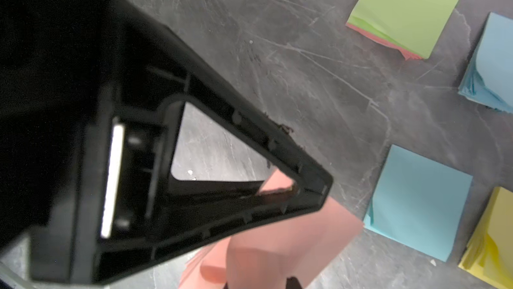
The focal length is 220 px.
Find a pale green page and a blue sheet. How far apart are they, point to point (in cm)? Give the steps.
Pale green page: pixel (403, 9), depth ≈ 19.2 cm
Blue sheet: pixel (416, 206), depth ≈ 19.6 cm
Offset in the image plane ≈ 16.3 cm
Depth offset = 19.6 - 19.2 = 0.4 cm
Distance = √(offset in the image plane² + depth offset²) = √(16.3² + 0.4²) = 16.3 cm
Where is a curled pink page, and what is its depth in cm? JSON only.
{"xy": [409, 55], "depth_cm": 19.4}
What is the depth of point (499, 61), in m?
0.189
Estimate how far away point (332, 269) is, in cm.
20.5
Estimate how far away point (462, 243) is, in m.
0.200
